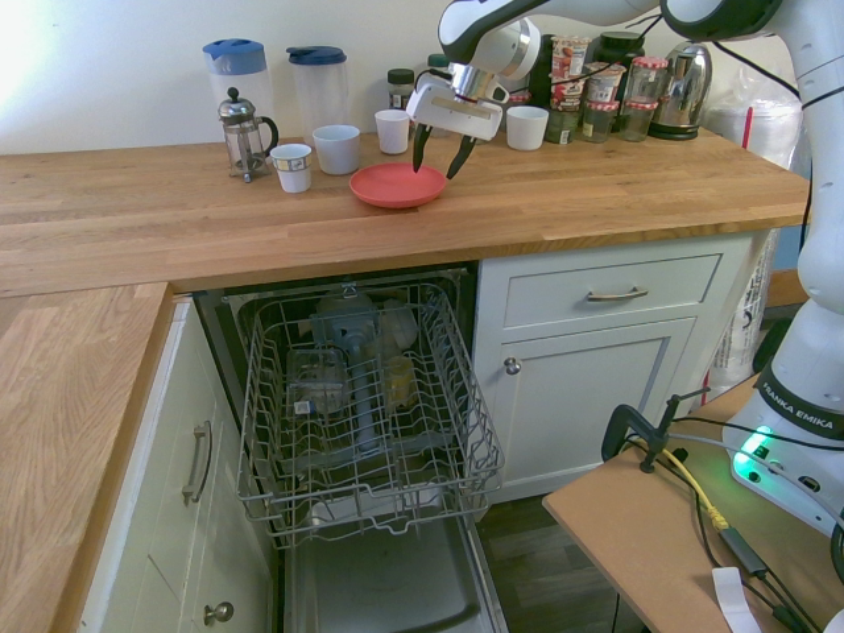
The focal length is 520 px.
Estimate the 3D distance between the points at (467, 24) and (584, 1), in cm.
18.3
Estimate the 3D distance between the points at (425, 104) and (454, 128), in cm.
8.3
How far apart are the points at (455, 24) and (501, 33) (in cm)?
7.6
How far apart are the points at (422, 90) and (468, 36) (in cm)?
16.8
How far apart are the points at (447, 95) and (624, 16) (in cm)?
36.0
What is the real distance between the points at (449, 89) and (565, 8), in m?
0.301
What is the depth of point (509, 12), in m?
0.728
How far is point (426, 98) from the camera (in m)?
0.952
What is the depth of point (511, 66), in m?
0.858
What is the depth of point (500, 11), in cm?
73.7
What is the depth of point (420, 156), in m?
1.029
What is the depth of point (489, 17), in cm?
75.2
